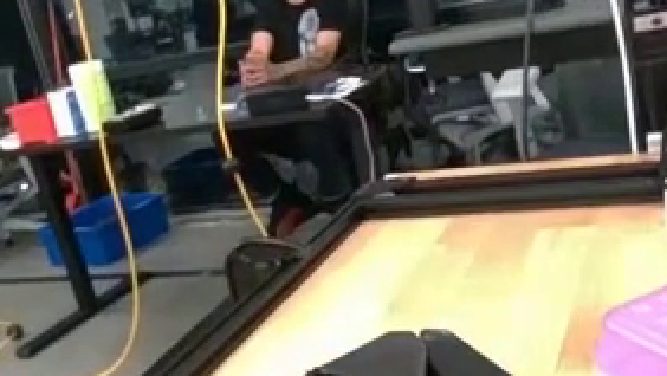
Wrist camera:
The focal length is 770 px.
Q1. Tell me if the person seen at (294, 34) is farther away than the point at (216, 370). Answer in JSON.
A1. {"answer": true}

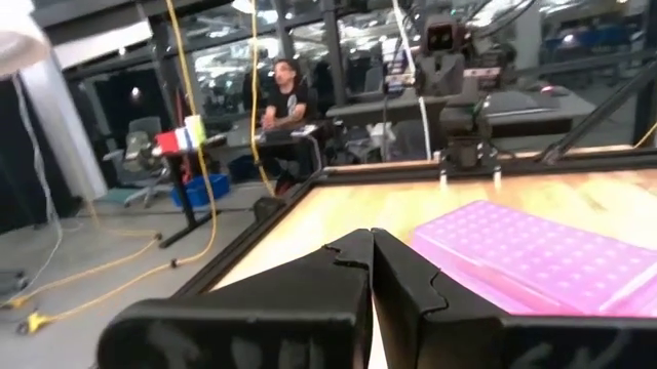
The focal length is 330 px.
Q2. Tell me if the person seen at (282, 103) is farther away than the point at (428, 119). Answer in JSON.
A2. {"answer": true}

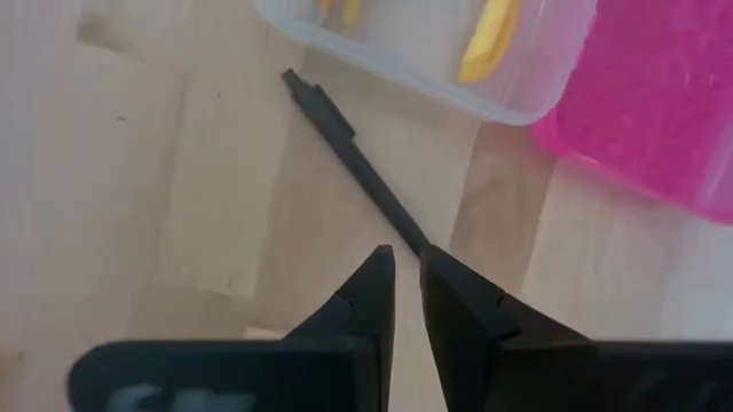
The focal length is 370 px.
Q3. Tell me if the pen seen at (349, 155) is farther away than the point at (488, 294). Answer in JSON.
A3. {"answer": true}

